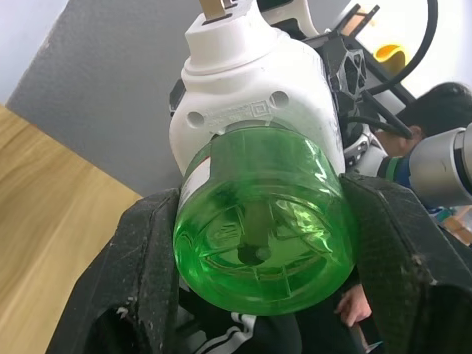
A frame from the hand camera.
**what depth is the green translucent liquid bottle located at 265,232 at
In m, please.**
That's 0.091 meters.

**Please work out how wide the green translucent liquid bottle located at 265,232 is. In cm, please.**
That'd be about 4.0 centimeters.

